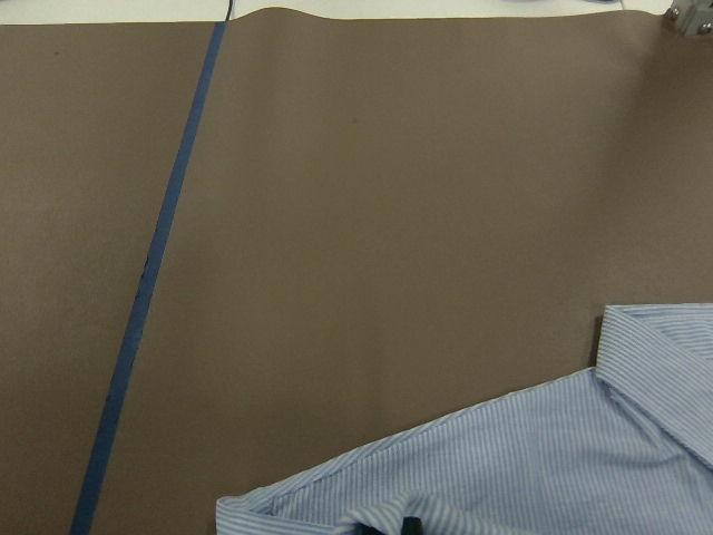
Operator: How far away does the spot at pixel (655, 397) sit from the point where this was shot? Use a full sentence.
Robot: Seen from the camera, the spot at pixel (655, 397) lies at a depth of 21.3 cm.
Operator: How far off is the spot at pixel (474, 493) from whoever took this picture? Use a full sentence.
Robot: From the look of it, the spot at pixel (474, 493) is 21.1 cm from the camera.
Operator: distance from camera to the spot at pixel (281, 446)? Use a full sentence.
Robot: The spot at pixel (281, 446) appears at a camera distance of 23.1 cm.
